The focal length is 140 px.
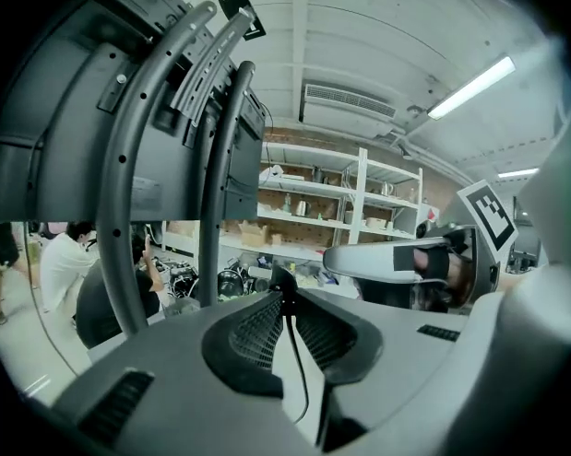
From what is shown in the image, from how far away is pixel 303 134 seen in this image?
6.862 ft

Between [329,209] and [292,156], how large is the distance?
3.400 feet

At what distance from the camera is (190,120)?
9.79 inches

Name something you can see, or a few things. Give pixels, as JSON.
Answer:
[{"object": "cable", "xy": [299, 363]}]

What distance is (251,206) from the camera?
632mm

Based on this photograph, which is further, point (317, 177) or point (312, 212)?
point (312, 212)

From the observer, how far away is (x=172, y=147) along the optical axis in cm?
22.9

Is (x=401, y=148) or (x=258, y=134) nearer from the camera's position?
(x=258, y=134)

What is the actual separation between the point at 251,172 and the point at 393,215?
2.549m

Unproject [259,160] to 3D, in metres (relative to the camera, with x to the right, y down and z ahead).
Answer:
(-0.143, -0.372, 0.710)

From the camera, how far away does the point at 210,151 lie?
286 millimetres

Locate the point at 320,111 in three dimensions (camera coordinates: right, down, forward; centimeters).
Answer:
(50.7, -166.7, 159.4)

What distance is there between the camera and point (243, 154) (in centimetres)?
55.4

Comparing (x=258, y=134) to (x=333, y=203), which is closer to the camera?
(x=258, y=134)

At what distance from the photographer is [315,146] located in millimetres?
2109

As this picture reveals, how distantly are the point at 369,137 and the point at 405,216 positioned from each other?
147.3 cm

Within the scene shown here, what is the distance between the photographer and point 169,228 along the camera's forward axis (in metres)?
2.360

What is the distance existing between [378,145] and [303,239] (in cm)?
218.7
